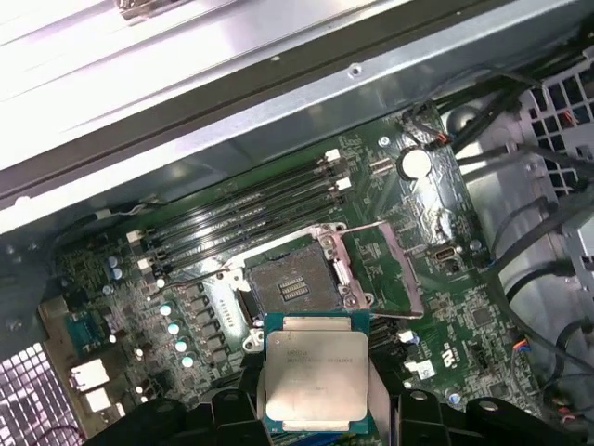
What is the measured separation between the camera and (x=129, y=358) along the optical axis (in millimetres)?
277

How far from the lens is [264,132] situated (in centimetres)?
17.5

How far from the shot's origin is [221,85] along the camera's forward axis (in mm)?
116

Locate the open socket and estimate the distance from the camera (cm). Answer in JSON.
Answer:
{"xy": [291, 282], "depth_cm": 26.9}

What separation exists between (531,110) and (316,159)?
160 millimetres

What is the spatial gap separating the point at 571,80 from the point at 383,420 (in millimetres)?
230

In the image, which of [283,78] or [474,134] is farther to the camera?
[474,134]

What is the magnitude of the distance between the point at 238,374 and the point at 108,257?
0.130 metres

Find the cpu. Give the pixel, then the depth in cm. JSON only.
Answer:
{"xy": [315, 373], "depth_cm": 14.8}

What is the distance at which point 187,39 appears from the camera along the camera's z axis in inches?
11.25

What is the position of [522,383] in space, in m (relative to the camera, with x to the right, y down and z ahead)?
(0.171, 0.118, 0.275)

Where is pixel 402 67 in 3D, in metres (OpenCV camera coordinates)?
(0.034, -0.051, 0.117)

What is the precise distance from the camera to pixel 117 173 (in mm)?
118

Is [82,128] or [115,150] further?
[82,128]

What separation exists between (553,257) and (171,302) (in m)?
0.295

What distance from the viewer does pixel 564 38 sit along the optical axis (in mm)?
243

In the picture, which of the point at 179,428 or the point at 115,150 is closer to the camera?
the point at 179,428

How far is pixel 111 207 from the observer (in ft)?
0.758

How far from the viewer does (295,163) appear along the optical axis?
0.265 m
